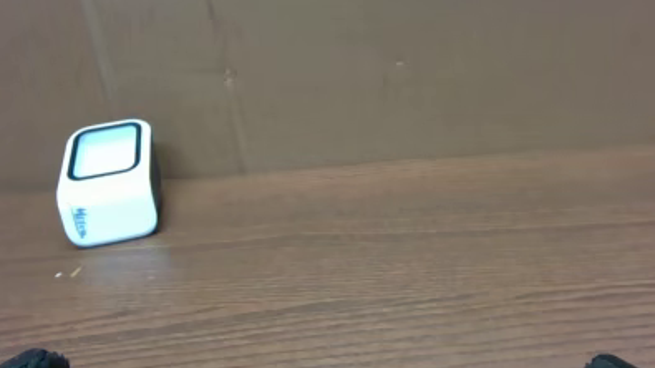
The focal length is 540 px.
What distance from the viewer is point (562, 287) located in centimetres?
39.0

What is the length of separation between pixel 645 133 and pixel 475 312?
359mm

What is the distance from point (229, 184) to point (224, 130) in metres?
0.065

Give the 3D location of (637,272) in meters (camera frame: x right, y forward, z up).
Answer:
(0.229, 0.396, -0.066)

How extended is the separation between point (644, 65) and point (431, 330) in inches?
15.52

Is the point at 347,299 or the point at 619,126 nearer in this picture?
the point at 347,299

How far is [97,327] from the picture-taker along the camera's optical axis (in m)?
0.413

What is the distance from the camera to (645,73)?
56.4 cm

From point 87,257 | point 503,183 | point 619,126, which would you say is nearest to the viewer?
point 87,257

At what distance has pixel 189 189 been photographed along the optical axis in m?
0.628

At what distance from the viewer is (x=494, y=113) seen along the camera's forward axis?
597 mm

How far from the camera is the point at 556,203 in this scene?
0.499m

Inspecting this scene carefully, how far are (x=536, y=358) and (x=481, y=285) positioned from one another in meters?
0.079

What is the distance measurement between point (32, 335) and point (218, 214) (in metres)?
0.205

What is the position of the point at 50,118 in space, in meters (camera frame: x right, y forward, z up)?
(-0.338, 0.651, 0.080)

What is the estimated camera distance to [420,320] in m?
0.377

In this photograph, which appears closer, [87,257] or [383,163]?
[87,257]

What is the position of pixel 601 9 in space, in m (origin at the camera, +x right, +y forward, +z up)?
(0.275, 0.539, 0.176)

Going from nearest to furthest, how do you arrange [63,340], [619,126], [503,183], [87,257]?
[63,340] → [87,257] → [503,183] → [619,126]

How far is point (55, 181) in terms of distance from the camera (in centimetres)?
68.9

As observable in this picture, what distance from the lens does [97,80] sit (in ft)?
2.044

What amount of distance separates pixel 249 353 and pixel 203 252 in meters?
0.153
